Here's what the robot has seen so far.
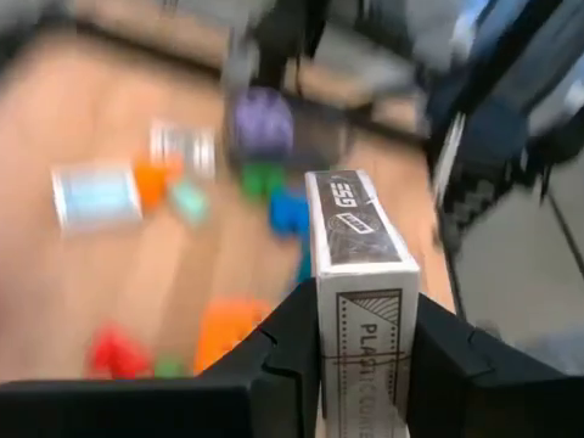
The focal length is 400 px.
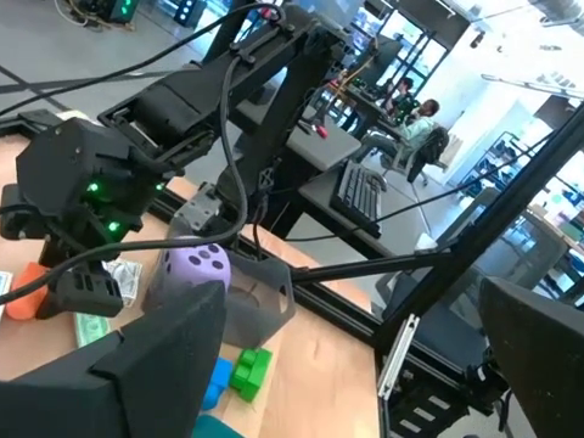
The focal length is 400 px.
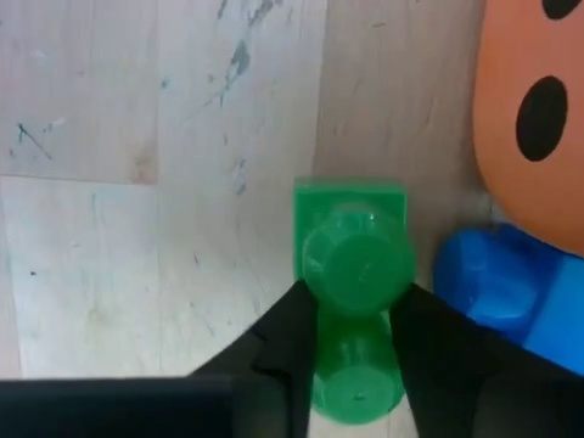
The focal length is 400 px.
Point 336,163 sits 11.5 cm from the camera.
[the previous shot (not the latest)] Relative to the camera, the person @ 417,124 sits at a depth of 385.5 cm.
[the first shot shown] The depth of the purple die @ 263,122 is 57.3 cm.
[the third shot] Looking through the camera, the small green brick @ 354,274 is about 8.9 cm away.
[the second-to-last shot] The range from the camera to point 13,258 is 47.2 cm.
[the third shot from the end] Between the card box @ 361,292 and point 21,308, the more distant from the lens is point 21,308.
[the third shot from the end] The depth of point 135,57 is 69.0 cm.
